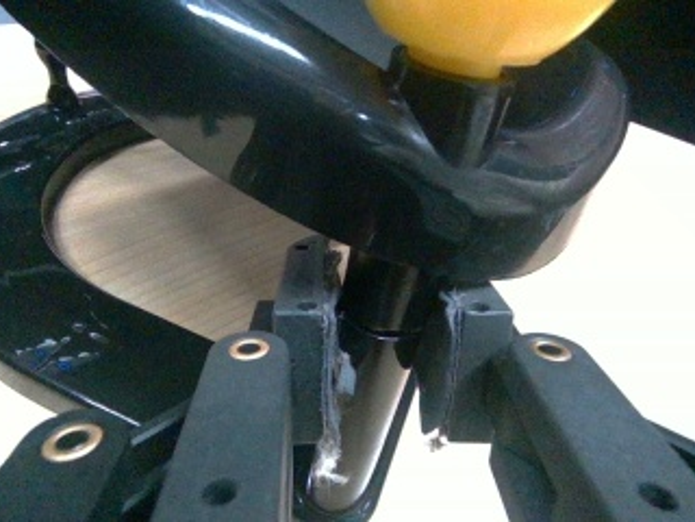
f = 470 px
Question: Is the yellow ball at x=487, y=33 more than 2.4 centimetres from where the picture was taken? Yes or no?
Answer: yes

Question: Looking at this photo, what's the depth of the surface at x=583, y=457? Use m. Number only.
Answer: 0.054

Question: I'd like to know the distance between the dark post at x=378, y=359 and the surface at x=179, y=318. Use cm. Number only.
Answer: 11.1

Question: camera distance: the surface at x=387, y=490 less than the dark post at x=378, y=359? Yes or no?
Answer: no

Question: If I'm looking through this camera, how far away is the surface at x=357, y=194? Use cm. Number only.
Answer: 6.6

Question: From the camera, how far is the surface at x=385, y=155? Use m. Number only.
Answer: 0.064

